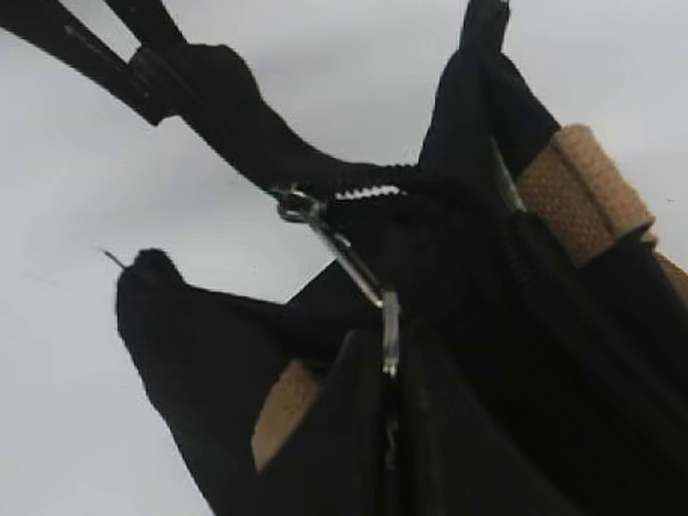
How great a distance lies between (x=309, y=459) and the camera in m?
0.083

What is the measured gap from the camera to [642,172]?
355mm

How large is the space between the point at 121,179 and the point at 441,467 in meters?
0.306

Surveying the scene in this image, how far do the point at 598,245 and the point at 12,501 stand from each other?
0.267m

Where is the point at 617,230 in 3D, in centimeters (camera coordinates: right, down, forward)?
(5.5, -0.5, 14.5)

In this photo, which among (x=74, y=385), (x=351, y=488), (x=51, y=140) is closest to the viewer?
(x=351, y=488)

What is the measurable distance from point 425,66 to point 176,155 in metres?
0.132

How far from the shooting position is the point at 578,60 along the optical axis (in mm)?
375

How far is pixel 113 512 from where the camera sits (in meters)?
0.312

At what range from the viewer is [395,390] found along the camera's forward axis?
0.107 m

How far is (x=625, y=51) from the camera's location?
0.376m

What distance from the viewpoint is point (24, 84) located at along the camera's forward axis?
1.225ft

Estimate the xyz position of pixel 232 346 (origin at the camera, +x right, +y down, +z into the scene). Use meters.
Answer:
(-0.022, 0.018, 0.152)

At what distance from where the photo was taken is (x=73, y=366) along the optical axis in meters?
0.331

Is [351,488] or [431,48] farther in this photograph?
[431,48]

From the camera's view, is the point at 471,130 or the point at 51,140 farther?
the point at 51,140

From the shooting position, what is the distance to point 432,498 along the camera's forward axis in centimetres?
7.5

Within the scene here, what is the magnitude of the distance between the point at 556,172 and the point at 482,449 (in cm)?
8.6

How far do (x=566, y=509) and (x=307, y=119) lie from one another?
314 millimetres

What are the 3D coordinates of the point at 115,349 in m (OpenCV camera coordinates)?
(-0.099, 0.040, 0.333)

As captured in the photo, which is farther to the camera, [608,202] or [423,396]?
[608,202]

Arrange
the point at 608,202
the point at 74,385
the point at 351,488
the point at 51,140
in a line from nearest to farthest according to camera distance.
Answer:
1. the point at 351,488
2. the point at 608,202
3. the point at 74,385
4. the point at 51,140

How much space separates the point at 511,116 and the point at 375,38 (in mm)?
242
